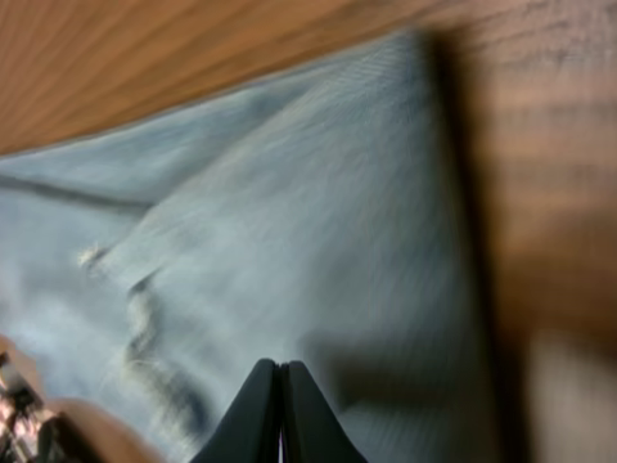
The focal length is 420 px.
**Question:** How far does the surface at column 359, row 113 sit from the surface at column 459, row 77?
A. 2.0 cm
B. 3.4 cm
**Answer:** A.

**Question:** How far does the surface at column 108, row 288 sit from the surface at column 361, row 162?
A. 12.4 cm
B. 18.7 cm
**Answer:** B.

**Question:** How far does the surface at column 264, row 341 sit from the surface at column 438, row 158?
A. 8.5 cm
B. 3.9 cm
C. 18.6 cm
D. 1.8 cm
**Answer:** A.

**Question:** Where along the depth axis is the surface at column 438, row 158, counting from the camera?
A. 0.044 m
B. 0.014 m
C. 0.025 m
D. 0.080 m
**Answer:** D.

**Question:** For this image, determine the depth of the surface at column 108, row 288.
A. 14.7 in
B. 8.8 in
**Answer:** B.

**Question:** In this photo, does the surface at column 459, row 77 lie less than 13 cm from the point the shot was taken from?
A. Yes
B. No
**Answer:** A.

